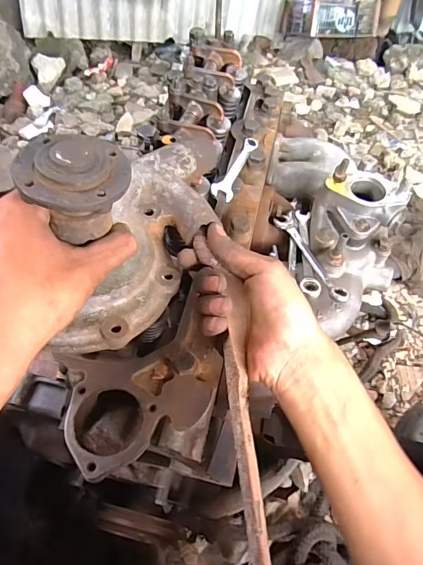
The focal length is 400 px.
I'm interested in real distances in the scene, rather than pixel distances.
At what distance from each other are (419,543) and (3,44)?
159.0 cm

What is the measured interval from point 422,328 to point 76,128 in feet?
4.012

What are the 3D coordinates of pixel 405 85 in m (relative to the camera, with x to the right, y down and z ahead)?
(0.777, -0.787, 1.584)

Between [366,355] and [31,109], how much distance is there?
1.278 m

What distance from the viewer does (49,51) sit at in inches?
57.16

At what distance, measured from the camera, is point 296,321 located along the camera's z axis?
279 millimetres

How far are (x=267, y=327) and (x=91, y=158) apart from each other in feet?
0.530

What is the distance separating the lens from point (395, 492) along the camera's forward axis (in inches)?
10.23

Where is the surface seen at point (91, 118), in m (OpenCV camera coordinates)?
(-0.418, -0.569, 1.373)

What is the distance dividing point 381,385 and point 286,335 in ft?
2.385

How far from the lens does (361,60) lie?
1.630 m

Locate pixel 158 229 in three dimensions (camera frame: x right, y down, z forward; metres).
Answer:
(-0.044, -0.044, 0.327)

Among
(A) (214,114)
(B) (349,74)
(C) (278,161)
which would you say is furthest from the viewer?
(B) (349,74)

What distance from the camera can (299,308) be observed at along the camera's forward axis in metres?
0.279

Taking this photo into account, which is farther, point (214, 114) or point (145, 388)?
point (214, 114)

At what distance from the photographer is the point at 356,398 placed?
0.278 m

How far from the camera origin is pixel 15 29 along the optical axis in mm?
1348

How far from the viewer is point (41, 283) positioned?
0.222 meters

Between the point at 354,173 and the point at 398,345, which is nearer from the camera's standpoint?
the point at 354,173

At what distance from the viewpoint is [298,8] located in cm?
156.8

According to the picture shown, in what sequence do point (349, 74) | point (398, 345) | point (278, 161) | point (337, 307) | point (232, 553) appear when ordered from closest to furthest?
point (337, 307) < point (278, 161) < point (232, 553) < point (398, 345) < point (349, 74)

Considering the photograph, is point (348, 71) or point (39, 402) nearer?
point (39, 402)

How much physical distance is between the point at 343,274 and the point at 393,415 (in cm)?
59.9
